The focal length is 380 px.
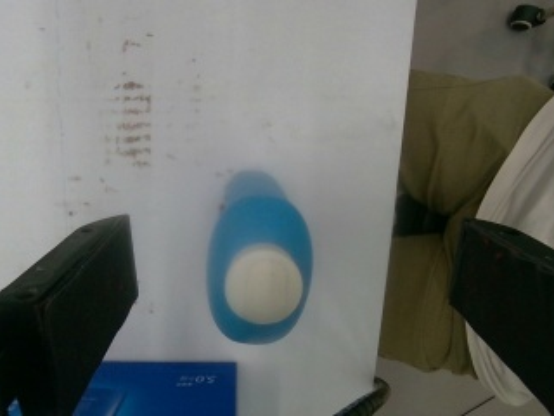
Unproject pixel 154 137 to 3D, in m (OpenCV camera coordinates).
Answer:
(-0.106, -0.061, 0.320)

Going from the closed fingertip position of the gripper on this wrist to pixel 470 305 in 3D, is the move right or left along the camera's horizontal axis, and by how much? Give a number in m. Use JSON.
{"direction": "right", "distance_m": 0.044}

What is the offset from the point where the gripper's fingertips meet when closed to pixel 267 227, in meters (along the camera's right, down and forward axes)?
(-0.007, 0.001, 0.057)

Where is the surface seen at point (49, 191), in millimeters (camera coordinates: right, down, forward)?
(-200, -14, 318)

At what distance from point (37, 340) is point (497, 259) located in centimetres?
9.1

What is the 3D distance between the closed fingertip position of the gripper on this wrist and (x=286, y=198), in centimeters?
22.9

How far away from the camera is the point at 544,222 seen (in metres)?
0.393

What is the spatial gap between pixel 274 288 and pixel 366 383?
0.289 m

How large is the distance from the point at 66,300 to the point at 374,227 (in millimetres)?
316

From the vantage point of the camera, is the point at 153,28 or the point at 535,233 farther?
the point at 535,233

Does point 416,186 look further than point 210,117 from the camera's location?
Yes

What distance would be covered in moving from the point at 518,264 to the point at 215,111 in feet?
0.922

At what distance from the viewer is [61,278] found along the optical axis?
67 mm

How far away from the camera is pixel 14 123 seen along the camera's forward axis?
1.001ft

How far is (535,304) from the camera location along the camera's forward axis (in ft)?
0.244

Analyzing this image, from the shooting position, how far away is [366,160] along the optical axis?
0.344 metres

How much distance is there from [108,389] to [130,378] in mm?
21

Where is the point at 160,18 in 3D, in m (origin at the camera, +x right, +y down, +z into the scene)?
(-0.097, -0.157, 0.304)

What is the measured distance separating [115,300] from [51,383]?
26mm

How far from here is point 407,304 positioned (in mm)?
503

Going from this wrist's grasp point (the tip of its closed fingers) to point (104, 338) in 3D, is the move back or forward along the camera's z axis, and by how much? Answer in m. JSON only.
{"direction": "back", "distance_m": 0.033}

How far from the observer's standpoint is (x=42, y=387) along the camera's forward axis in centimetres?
6.2

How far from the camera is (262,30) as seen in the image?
0.315 meters

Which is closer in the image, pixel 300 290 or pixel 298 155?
pixel 300 290

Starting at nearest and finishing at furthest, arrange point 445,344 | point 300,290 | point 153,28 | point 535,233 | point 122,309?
point 122,309 → point 300,290 → point 153,28 → point 535,233 → point 445,344

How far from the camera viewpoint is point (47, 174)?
315 millimetres

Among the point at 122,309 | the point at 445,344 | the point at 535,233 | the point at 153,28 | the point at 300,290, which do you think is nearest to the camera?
the point at 122,309
